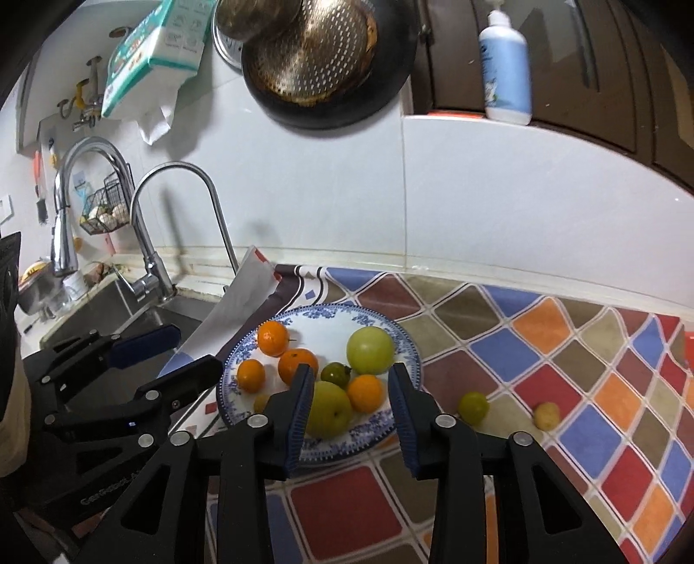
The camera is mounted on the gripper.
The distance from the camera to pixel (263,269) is 38 cm.
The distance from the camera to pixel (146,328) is 41 cm.
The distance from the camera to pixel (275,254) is 43 cm.
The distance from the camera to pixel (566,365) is 23 cm.
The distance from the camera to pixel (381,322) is 32 cm.
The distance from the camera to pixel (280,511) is 15 cm.
